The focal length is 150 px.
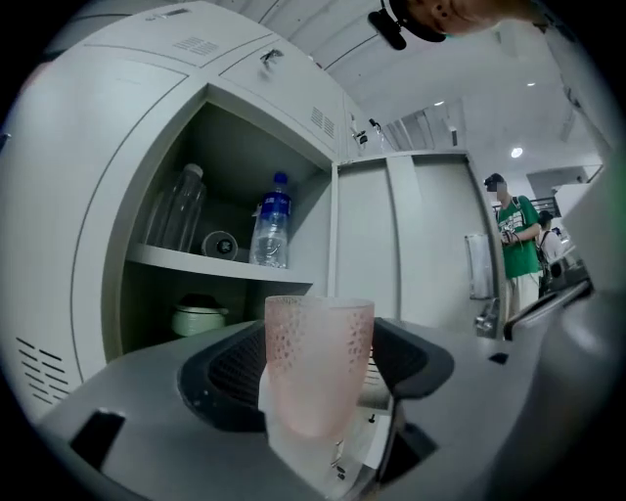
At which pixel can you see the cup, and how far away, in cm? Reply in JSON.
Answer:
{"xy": [320, 365], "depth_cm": 6.0}

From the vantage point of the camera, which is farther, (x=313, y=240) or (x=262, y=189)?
(x=262, y=189)

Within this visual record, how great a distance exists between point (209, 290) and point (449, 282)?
1.843 feet

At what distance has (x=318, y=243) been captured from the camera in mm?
280

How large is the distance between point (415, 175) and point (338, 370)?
266 mm

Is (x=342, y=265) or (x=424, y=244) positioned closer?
(x=424, y=244)

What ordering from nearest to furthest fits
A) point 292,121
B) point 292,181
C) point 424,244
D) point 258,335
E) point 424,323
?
point 258,335 → point 424,323 → point 424,244 → point 292,121 → point 292,181

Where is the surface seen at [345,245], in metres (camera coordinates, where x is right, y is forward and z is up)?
(0.050, 0.233, 0.008)

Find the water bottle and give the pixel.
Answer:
(272, 224)

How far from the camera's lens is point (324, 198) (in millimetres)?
292

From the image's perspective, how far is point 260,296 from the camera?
40.3cm

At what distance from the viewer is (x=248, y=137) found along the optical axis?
20.3 centimetres

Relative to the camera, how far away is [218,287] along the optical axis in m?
0.412

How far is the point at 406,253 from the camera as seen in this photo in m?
0.182

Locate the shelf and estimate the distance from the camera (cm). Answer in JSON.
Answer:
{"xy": [214, 261], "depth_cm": 15.6}

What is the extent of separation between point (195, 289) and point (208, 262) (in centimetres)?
33.1

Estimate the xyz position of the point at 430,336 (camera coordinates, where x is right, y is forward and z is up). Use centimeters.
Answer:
(5.1, 5.0, -3.8)

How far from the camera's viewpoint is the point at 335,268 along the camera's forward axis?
0.221m

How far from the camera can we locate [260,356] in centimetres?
7.1

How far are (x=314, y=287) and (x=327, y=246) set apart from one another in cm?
7.8
